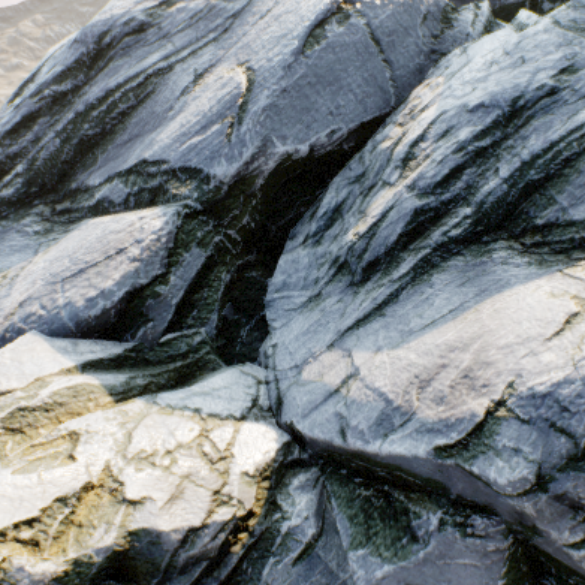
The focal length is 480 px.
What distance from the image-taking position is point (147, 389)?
6096 mm

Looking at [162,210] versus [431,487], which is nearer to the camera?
[431,487]

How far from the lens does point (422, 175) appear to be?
18.1ft

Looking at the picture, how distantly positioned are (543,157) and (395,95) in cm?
315

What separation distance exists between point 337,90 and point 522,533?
6.05 metres

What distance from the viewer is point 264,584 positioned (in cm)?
470

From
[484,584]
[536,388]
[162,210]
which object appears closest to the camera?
[536,388]

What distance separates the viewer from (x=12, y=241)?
9.68 meters

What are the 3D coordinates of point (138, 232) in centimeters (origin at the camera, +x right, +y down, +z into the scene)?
(-206, -84, 645)

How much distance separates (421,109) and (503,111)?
62.0 inches

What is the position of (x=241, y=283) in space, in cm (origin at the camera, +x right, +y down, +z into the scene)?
(-81, -19, 783)

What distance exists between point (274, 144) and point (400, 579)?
17.5ft

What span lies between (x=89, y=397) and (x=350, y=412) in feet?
9.74

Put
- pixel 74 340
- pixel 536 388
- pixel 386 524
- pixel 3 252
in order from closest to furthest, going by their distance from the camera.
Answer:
pixel 536 388
pixel 386 524
pixel 74 340
pixel 3 252

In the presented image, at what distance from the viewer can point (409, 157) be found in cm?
600

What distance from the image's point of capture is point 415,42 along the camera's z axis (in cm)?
745

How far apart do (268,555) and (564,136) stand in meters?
5.10

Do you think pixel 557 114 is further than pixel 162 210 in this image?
No

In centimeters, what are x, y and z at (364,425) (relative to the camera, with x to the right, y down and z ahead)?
(64, 115, 433)

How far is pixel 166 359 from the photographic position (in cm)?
655

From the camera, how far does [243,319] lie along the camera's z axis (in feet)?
25.3

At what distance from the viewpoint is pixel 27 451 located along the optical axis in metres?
4.71

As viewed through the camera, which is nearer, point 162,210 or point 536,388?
point 536,388
